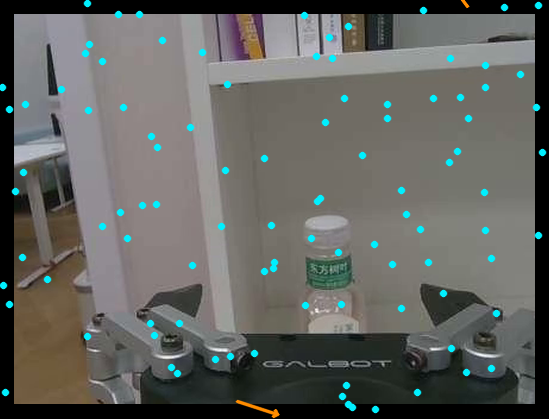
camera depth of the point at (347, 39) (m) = 0.418
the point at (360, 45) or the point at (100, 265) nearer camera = point at (360, 45)
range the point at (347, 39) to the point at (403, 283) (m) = 0.388
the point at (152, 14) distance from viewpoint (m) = 0.609
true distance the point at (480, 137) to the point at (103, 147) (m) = 0.516
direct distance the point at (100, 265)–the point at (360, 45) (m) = 0.503
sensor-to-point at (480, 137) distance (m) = 0.613
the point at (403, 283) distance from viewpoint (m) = 0.678
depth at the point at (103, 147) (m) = 0.658
